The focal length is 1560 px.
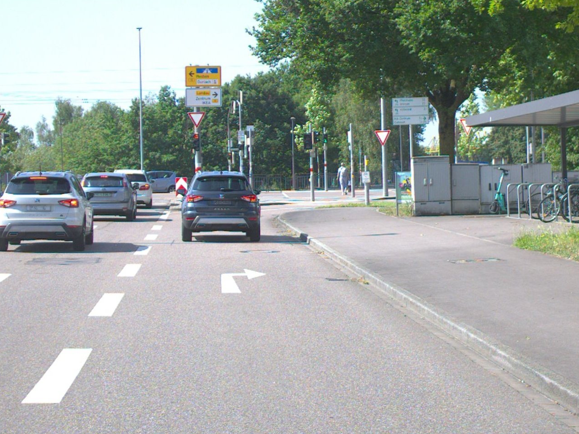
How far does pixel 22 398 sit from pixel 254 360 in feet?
8.95

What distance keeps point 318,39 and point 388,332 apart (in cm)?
2983

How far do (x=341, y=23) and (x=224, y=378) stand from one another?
110 feet

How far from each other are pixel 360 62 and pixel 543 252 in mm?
19736

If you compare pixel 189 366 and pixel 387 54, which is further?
pixel 387 54

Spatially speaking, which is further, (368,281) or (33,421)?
(368,281)

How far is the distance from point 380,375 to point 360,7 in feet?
103

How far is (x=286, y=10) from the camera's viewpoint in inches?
1895

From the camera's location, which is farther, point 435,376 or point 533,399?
point 435,376

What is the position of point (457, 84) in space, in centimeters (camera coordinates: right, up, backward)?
(493, 387, -4581)

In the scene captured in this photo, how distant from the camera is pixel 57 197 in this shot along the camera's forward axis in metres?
29.5

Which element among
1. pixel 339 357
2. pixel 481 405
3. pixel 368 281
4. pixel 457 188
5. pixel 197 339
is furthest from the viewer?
pixel 457 188

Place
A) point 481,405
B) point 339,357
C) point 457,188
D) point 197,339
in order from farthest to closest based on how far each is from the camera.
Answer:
1. point 457,188
2. point 197,339
3. point 339,357
4. point 481,405

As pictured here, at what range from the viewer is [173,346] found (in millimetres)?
13959

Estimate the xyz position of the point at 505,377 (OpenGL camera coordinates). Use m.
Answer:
(1.64, -1.21, -11.91)

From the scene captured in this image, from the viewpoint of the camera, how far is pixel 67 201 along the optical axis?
29.5 m

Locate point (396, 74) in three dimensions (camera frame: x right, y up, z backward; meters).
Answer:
(3.24, 4.29, -47.26)

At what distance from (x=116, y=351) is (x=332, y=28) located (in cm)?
3290

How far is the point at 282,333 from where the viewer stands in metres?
15.0

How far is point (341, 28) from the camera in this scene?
44473mm

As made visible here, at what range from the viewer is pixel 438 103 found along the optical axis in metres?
43.5

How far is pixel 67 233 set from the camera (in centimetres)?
2939

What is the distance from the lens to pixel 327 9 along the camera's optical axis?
146ft
